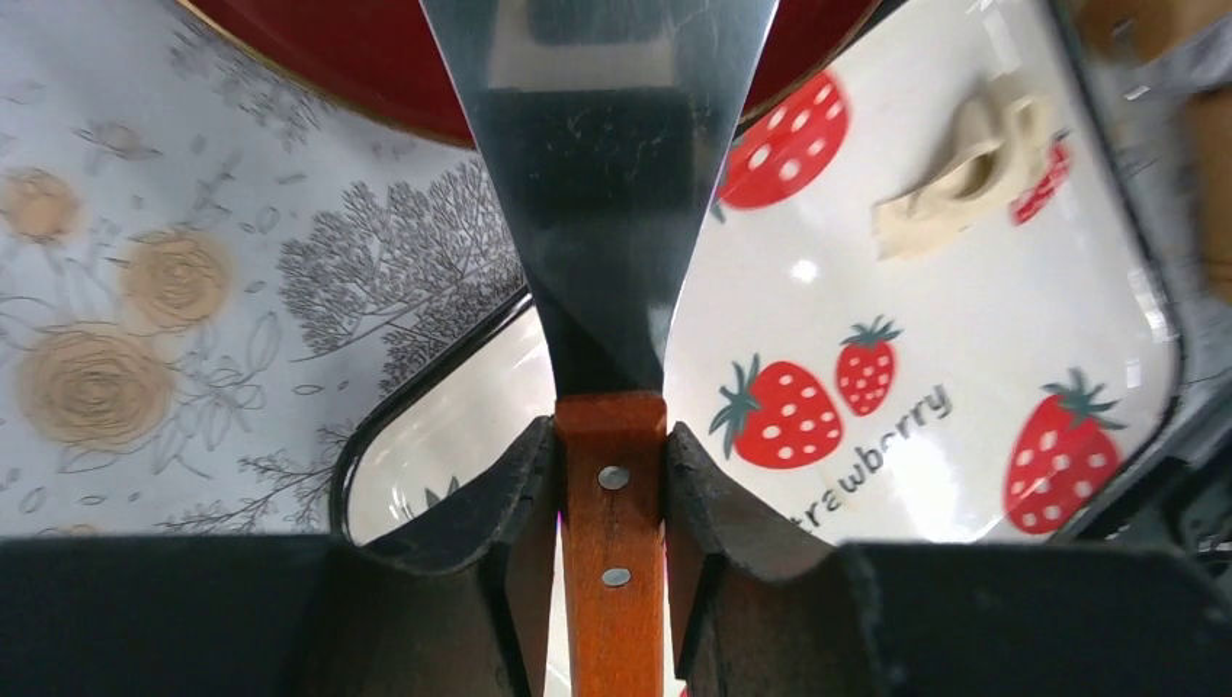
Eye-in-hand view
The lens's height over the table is 228mm.
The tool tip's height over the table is 90mm.
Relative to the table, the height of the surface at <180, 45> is 0mm.
